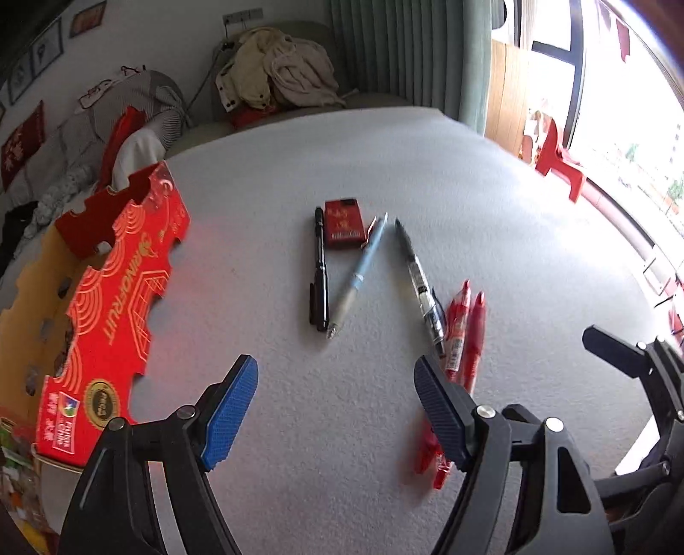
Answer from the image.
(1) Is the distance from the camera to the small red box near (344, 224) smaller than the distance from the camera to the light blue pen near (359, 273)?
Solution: no
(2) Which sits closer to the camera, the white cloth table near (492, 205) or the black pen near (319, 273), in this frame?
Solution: the black pen
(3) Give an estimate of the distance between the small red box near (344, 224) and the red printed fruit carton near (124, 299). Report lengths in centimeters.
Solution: 19.6 centimeters
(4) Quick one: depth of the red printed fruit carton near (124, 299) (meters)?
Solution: 0.151 meters
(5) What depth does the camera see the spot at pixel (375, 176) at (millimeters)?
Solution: 307 millimeters
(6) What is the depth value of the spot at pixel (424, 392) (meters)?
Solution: 0.100 meters
